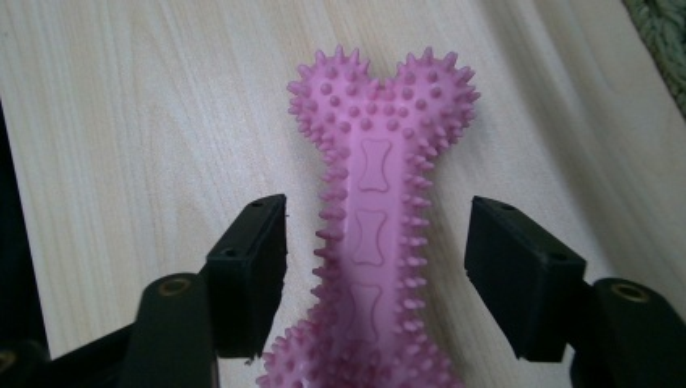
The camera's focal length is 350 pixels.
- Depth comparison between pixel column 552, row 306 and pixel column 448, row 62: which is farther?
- Pixel column 448, row 62.
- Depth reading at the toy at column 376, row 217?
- 0.098 m.
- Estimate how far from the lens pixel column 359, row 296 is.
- 0.096 m.
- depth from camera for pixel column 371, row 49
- 0.135 m.
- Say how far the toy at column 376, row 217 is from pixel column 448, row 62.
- 0.050 m.
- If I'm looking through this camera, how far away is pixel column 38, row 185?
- 0.147 m.
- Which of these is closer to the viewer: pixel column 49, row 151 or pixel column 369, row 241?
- Pixel column 369, row 241.
